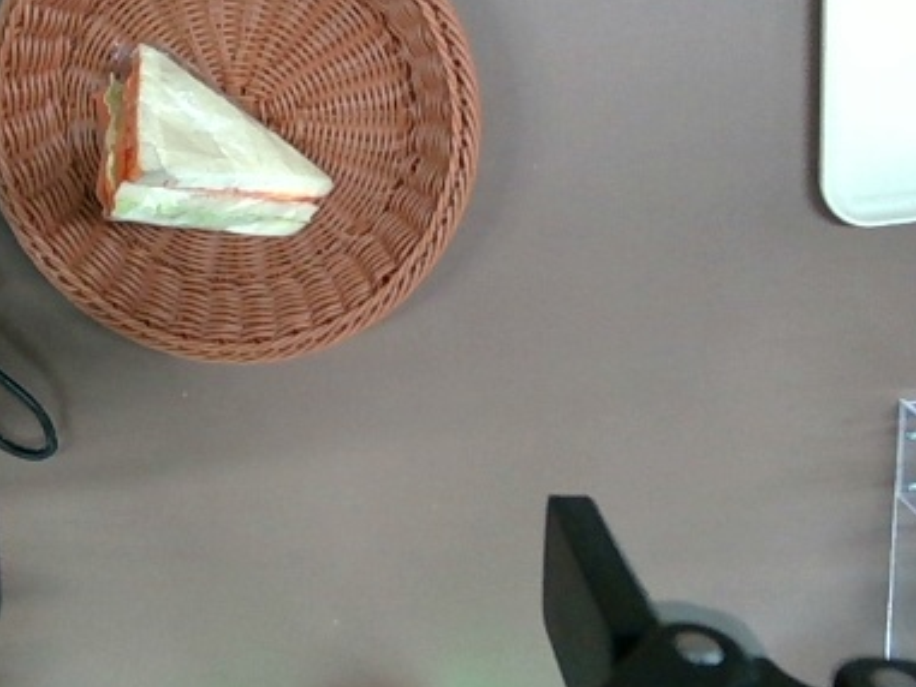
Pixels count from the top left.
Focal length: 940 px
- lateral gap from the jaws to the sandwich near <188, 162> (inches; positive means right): -3
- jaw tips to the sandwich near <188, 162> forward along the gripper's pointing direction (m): 0.34
